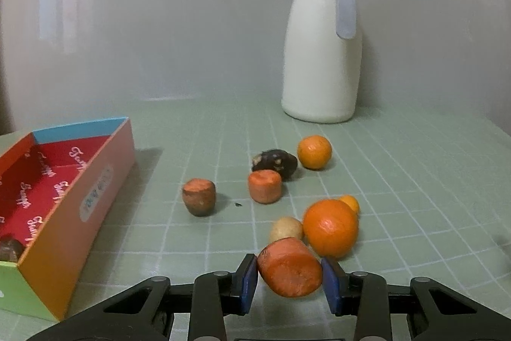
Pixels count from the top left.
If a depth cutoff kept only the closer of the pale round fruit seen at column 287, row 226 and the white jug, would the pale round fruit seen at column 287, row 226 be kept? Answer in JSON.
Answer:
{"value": "yes"}
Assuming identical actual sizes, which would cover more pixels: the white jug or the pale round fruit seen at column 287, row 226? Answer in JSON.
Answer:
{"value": "the pale round fruit"}
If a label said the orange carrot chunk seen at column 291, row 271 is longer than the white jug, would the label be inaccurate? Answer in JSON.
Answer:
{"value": "yes"}
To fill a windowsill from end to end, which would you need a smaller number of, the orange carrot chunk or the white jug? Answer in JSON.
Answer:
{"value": "the white jug"}
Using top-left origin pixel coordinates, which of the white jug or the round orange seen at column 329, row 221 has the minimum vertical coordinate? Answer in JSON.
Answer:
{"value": "the white jug"}
